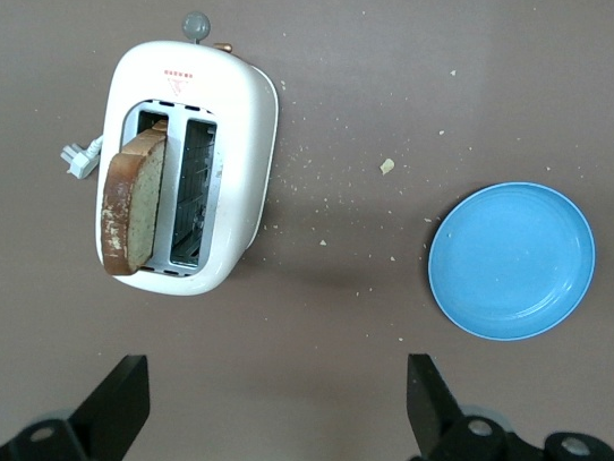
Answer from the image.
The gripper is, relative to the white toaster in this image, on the right.
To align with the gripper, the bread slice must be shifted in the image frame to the right.
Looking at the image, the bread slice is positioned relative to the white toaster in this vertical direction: down.
